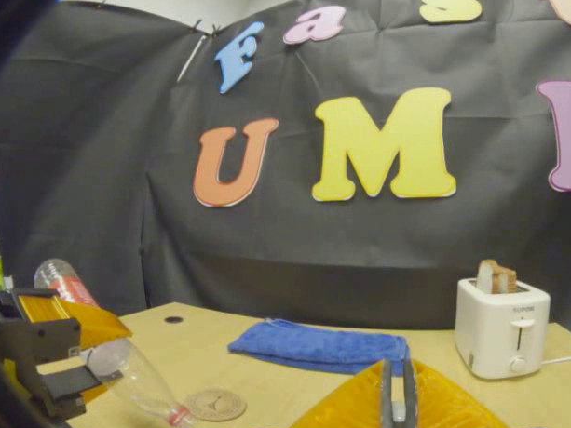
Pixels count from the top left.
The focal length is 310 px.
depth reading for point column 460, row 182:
55 centimeters
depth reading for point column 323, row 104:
80 centimeters
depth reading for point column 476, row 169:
53 centimeters
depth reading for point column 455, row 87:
59 centimeters
